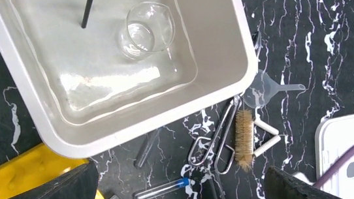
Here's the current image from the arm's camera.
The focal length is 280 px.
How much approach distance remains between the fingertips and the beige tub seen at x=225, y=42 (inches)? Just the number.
7.3
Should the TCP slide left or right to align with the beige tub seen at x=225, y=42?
right
